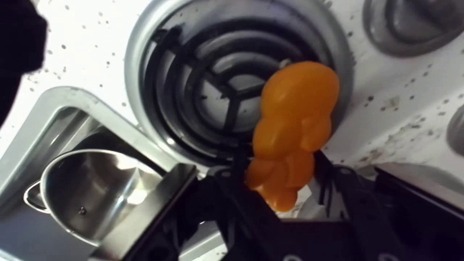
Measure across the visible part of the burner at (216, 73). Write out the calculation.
Actual size ≈ 9.8 cm
Edges: (171, 138), (255, 19)
Size in the image = sqrt((255 - 171)^2 + (138 - 19)^2) = 146 px
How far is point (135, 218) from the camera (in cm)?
9.2
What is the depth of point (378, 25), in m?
0.149
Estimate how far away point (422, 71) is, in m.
0.163
